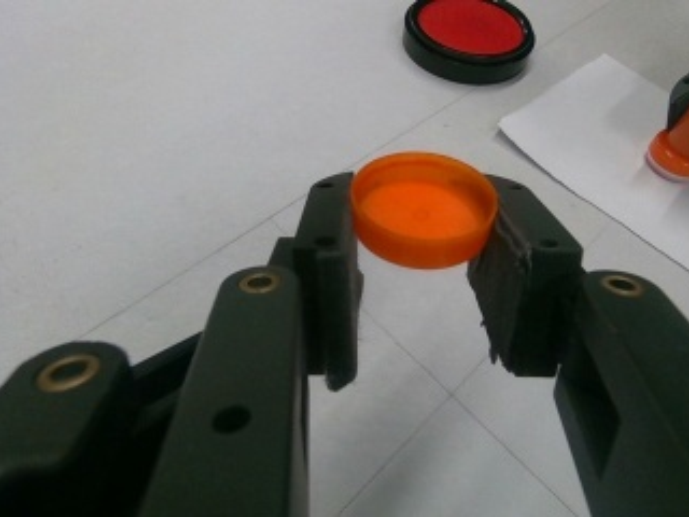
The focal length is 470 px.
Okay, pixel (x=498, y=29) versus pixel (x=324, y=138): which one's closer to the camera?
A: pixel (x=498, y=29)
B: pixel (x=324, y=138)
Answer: B: pixel (x=324, y=138)
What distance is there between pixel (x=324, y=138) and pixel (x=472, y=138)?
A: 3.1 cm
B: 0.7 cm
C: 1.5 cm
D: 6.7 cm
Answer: D: 6.7 cm
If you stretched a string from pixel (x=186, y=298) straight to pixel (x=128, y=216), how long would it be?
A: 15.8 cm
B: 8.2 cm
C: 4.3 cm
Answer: C: 4.3 cm
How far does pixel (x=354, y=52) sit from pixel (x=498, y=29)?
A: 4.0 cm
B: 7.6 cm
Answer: B: 7.6 cm
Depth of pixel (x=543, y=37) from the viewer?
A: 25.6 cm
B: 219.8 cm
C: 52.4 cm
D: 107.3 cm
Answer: A: 25.6 cm
